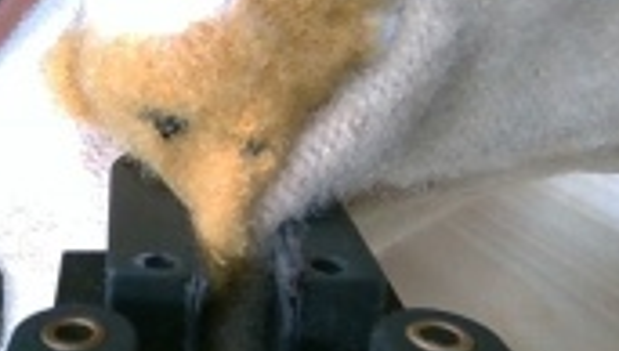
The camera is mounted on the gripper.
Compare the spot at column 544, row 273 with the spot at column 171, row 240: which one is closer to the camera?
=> spot at column 171, row 240
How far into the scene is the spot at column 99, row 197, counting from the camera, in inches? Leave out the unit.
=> 4.2
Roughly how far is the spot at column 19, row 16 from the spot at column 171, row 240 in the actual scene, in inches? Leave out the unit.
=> 12.4
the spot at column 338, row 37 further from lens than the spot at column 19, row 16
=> no
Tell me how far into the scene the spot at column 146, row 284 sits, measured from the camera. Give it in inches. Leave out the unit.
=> 3.0
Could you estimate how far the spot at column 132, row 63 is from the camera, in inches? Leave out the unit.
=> 3.5
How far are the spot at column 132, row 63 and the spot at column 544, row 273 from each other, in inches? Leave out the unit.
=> 8.1
